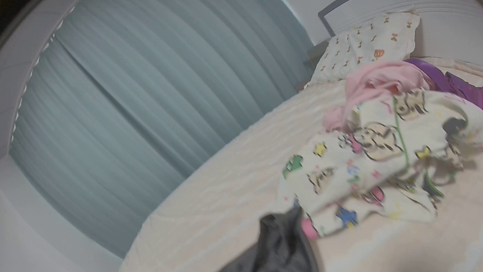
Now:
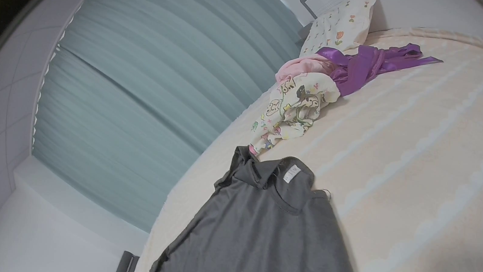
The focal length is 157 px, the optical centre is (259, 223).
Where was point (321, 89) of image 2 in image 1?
[478, 138]
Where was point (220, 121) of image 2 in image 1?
[212, 142]
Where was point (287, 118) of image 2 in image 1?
[408, 175]
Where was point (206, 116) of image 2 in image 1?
[196, 134]
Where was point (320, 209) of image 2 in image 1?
out of view
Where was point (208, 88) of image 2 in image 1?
[203, 101]
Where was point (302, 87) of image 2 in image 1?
[461, 123]
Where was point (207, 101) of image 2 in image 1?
[200, 117]
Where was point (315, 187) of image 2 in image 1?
out of view
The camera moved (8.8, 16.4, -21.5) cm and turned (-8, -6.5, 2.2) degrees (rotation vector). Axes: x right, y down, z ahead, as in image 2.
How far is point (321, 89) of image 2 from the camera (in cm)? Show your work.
Match in image 1: (478, 138)
Lens distortion: too large to triangulate
Depth by eye ≈ 23.2 cm
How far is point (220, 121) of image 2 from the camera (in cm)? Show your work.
Match in image 1: (212, 142)
Lens distortion: too large to triangulate
Depth by eye ≈ 138.5 cm
